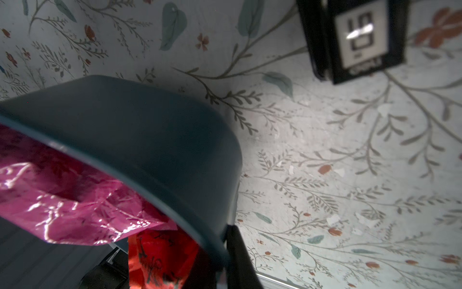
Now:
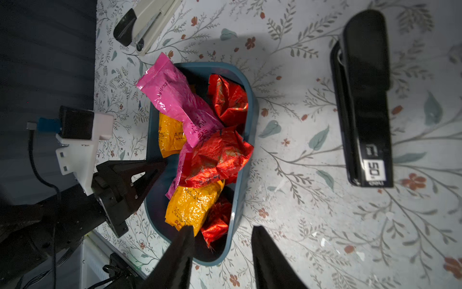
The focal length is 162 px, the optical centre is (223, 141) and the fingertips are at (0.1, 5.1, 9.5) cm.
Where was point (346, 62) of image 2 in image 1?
out of view
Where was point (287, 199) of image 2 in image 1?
[236, 133]
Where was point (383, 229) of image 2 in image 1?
[373, 132]
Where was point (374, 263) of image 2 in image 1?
[357, 176]
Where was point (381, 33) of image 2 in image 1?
out of view
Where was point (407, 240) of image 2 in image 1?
[408, 137]
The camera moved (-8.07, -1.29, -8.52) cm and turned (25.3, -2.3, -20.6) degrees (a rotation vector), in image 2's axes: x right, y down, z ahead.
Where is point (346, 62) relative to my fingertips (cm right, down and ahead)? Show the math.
Match in image 1: out of view, so can't triangulate
Depth by eye ≈ 14.5 cm
Right of the camera ≈ 11.0 cm
Down from the camera ≈ -6.6 cm
From the fingertips = (right, down, depth) - fingertips = (11.0, -6.6, 14.5) - (0.1, 5.1, 9.5) = (10.9, -11.7, 5.0) cm
Would the fingertips close on that exact spot? no
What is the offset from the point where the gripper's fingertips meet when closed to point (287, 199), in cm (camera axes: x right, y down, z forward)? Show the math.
Match in image 1: (236, 133)
Lens distortion: small
With the camera's turn undone = (236, 133) rotated by (-25.3, 2.3, 20.6) degrees = (232, 214)
Shift in x = 232 - 287 = -55 px
Pixels from centre = 232 - 223 = 9 px
Depth = (focal length × move right - pixels from centre × move ahead) / shift = (162 × (-8.07) - 9 × (-8.52)) / (-55) = (-1307.34 - (-76.68)) / (-55) = -1230.66 / (-55) = 22.4 cm
Right of the camera ≈ 8.9 cm
Down from the camera ≈ 7.5 cm
From the fingertips = (right, down, depth) - fingertips = (8.9, 7.5, 22.4) - (0.1, 5.1, 9.5) = (8.8, 2.4, 12.9) cm
Would the fingertips close on that exact spot? no
